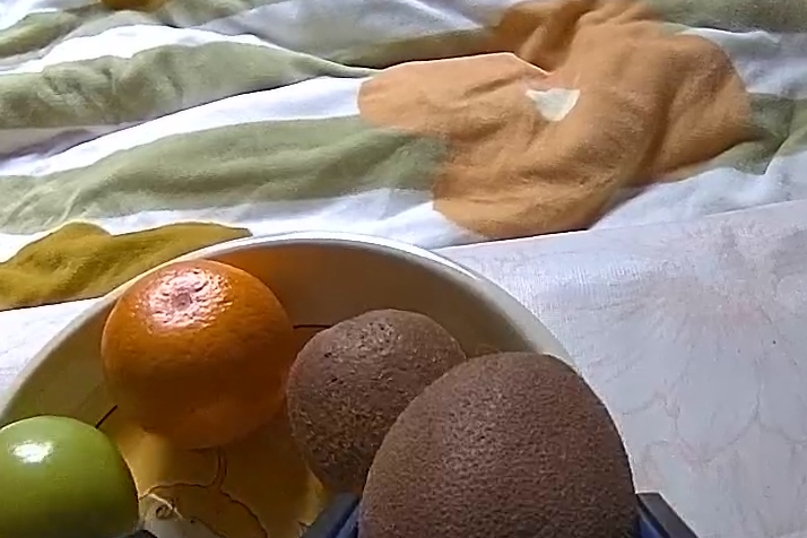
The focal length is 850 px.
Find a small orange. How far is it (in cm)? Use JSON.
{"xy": [198, 344], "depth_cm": 22.9}
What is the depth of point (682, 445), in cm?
24.7
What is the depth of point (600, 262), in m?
0.30
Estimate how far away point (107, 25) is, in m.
0.76
